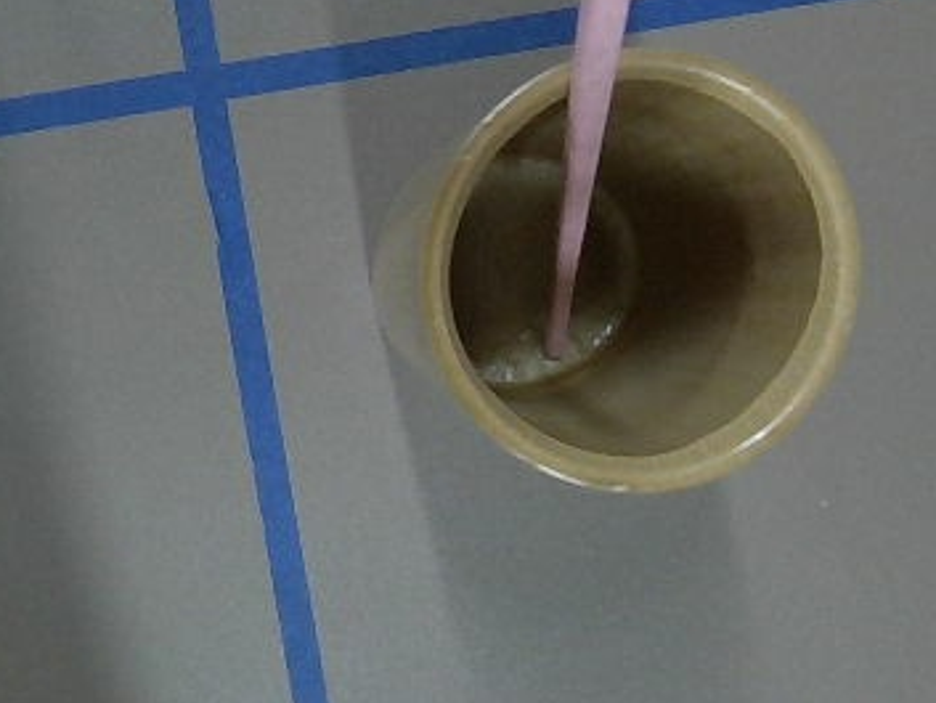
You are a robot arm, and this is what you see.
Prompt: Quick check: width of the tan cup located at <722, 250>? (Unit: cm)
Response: Approx. 7.9 centimeters.

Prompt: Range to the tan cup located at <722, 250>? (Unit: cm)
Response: Approx. 28.3 centimeters.

